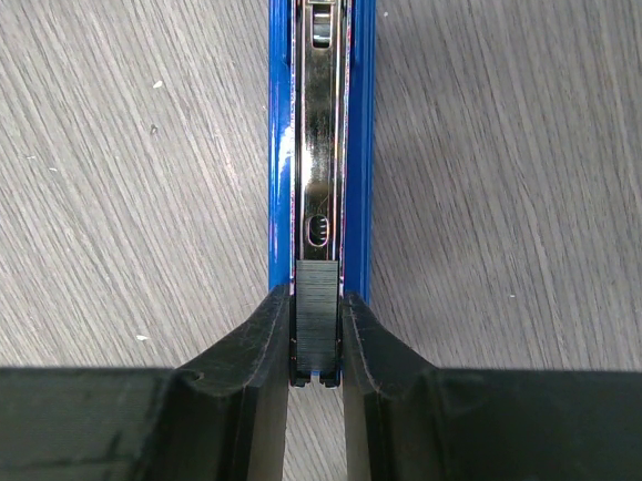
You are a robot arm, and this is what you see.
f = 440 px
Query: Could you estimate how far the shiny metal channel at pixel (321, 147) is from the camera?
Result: 123 mm, roughly.
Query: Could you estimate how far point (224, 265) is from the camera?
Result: 161 mm, roughly.
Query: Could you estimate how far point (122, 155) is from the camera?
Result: 153 mm, roughly.
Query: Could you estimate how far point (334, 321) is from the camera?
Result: 130 mm, roughly.
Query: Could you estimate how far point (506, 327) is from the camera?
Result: 161 mm, roughly.
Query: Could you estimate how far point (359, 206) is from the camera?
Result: 141 mm, roughly.
